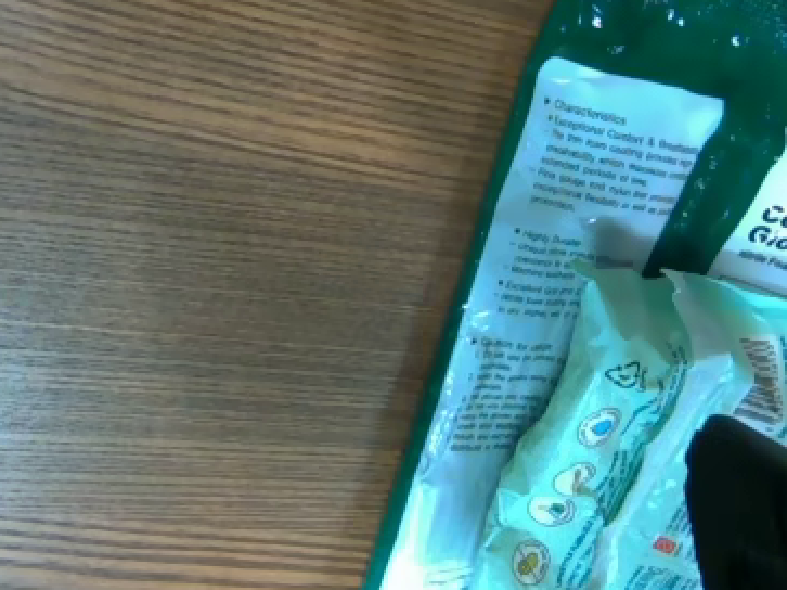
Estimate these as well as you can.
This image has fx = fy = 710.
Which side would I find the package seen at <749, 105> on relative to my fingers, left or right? right
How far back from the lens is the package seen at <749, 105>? 18.5 cm
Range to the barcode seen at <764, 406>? 18.4 cm
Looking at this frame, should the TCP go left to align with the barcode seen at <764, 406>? no
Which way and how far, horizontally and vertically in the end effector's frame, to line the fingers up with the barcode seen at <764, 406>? 11.8 cm to the right, 5.5 cm down
